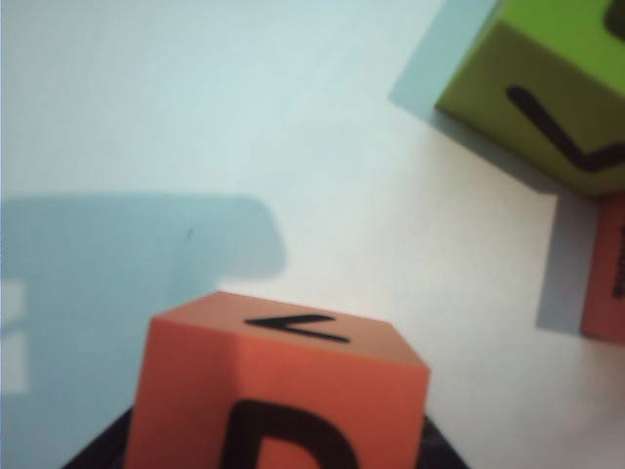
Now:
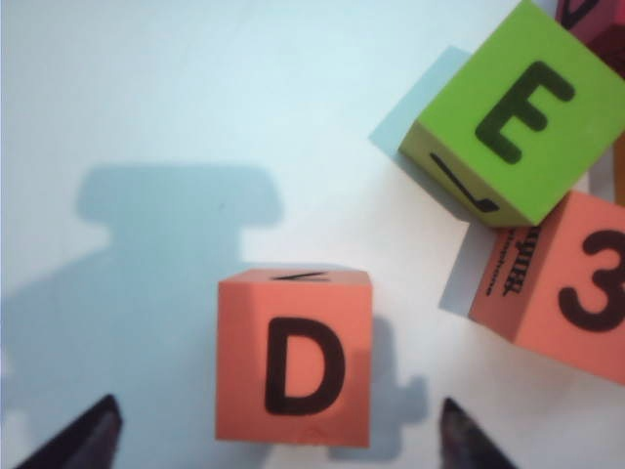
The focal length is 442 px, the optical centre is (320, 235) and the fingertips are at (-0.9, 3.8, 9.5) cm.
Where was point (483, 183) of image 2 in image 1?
[623, 108]
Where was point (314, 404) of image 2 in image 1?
out of view
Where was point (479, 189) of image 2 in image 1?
[608, 125]
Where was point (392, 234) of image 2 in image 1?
[448, 232]
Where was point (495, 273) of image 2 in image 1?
[621, 261]
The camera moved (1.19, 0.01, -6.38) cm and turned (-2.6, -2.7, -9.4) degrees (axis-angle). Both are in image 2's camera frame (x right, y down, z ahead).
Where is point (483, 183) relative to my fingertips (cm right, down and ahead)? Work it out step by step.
In image 1: (623, 108)
Lens distortion: small
With the camera's turn undone = (623, 108) rotated by (2.6, 2.7, 9.4) degrees = (678, 137)
Shift in x = 678 − 483 = 195 px
Pixels from centre = 678 − 320 = 358 px
Depth = (focal length × move right − pixels from centre × move ahead) ÷ shift = (442 × 1.19 − 358 × (-6.38)) ÷ 195 = (525.98 − (-2284.04)) ÷ 195 = 2810.02 ÷ 195 = 14.4 cm
Right of the camera = (x − centre x) × depth ÷ focal length = (483 − 320) × 14.4 ÷ 442 = 5.3 cm
Down from the camera = (y − centre y) × depth ÷ focal length = (183 − 235) × 14.4 ÷ 442 = -1.7 cm
Offset = (right, down, depth) − fingertips = (5.3, -1.7, 14.4) − (-0.9, 3.8, 9.5) = (6.2, -5.5, 4.9) cm
Between the fingers? no
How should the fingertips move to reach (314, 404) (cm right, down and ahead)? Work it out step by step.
In image 1: out of view, so can't triangulate
Depth by eye ≈ 14.0 cm
Right of the camera = (x − centre x) × depth ÷ focal length = (314 − 320) × 14.0 ÷ 442 = -0.2 cm
Down from the camera = (y − centre y) × depth ÷ focal length = (404 − 235) × 14.0 ÷ 442 = 5.4 cm
Offset = (right, down, depth) − fingertips = (-0.2, 5.4, 14.0) − (-0.9, 3.8, 9.5) = (0.7, 1.6, 4.5) cm
Between the fingers? no
